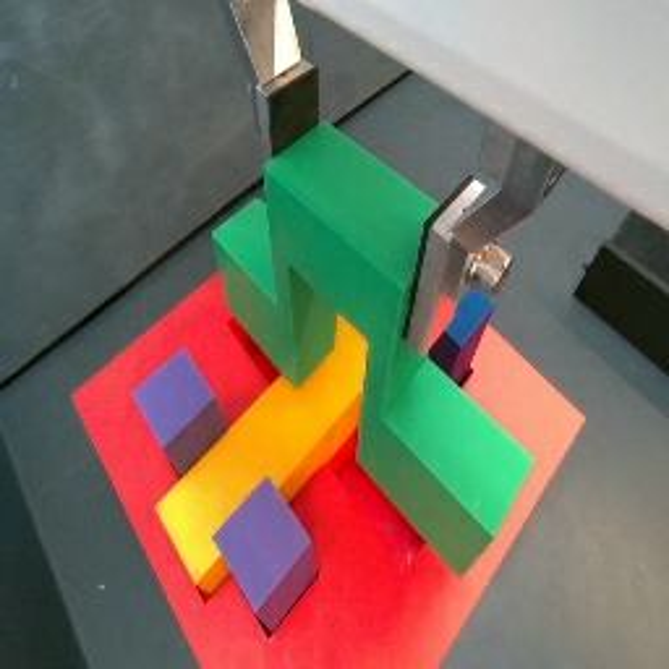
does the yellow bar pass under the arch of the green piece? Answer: yes, it does
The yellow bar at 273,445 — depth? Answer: 21.5 cm
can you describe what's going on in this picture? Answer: a metal gripper is around the raised middle of a green block, just above a red board. a yellow bar runs underneath the green block, and a few purple and blue blocks stick up from the board. it all sits on a dark grey surface.
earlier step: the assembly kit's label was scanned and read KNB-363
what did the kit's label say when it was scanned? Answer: the kit's label read KNB-363.
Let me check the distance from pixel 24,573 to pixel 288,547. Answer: 18.9 cm
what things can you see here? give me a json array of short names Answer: ["green arched block", "yellow bar", "purple block", "purple block", "blue block", "red board", "metal gripper fingers"]
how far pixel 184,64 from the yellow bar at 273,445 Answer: 29.4 cm
